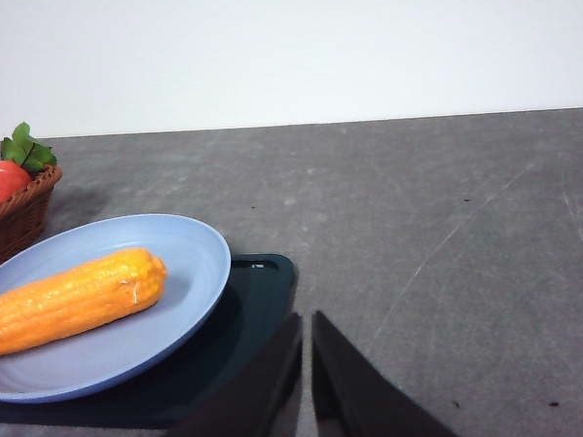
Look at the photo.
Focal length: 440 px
Find a plate and give the pixel. Return JSON.
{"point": [196, 249]}
Find the corn. Give the pixel, then the depth in cm. Return JSON.
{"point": [71, 301], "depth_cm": 29.6}
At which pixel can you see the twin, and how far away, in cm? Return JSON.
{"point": null, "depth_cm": null}
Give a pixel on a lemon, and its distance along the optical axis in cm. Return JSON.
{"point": null, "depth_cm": null}
